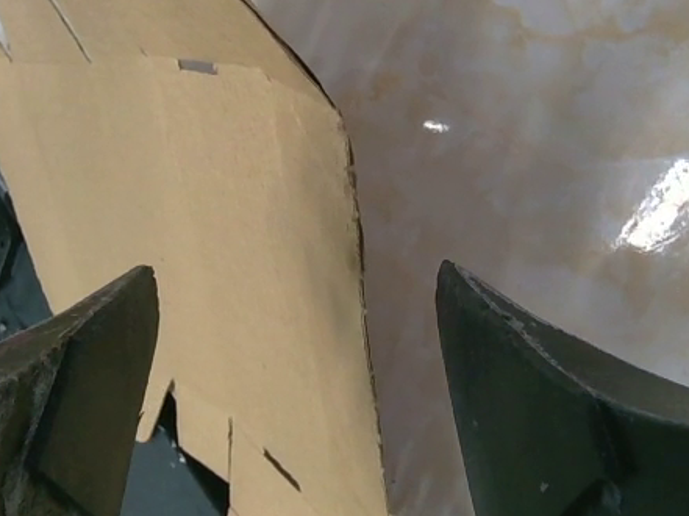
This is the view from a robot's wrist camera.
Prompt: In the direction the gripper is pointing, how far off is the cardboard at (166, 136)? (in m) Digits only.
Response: 0.084

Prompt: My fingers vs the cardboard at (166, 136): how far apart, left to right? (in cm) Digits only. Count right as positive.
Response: -5.1

